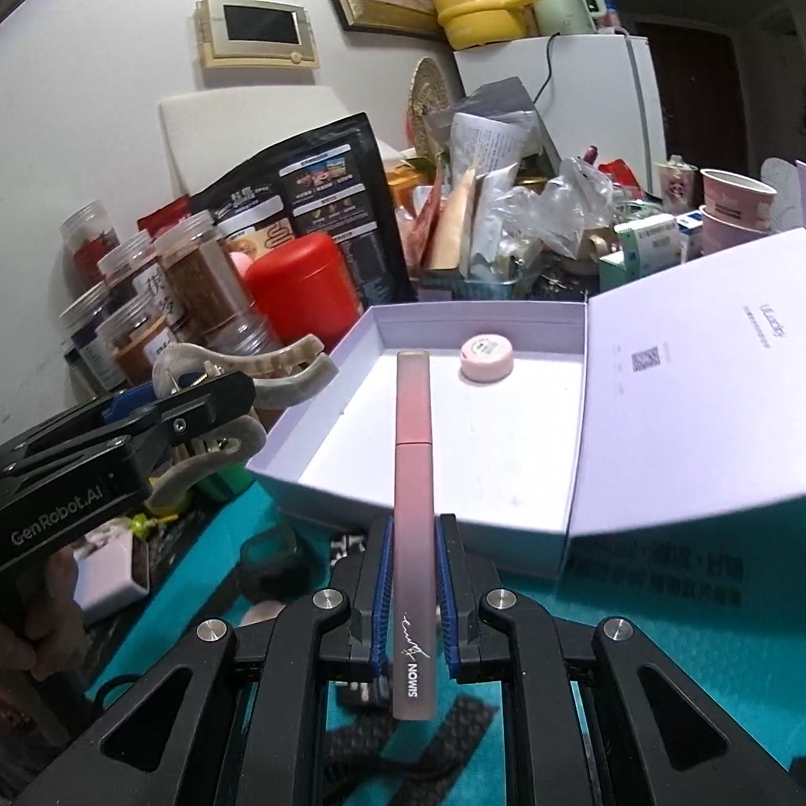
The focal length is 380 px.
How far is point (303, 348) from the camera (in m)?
0.193
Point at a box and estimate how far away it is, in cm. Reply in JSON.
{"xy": [681, 426], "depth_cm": 15.4}
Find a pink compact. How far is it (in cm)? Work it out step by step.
Location: (485, 356)
Endpoints: (460, 358), (513, 358)
Size in the image = 513 − 460 = 53 px
Real size ≈ 4.9 cm
Depth = focal length × real size ÷ size in the image = 380 × 4.9 ÷ 53 = 35.1 cm
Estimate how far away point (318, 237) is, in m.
0.337
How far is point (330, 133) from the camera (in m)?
0.338
